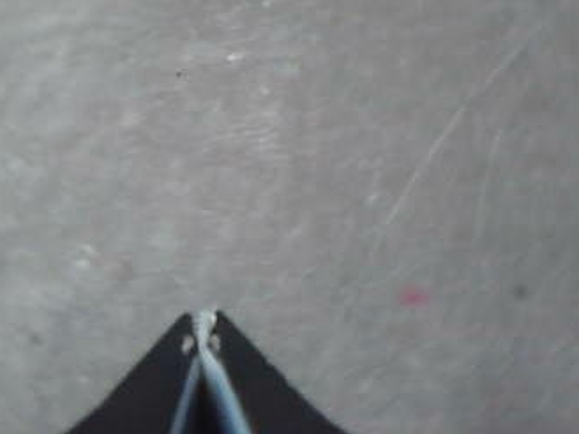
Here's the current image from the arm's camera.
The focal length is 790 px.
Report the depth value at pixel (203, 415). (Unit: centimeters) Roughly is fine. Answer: About 11 centimeters
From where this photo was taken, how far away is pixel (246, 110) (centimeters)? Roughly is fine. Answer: About 45 centimeters
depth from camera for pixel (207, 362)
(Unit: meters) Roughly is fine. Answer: About 0.11 meters
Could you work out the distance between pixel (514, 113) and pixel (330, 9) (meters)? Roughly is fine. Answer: About 0.19 meters
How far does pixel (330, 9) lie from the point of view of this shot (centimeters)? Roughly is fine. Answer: About 54 centimeters
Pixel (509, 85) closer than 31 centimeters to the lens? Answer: No
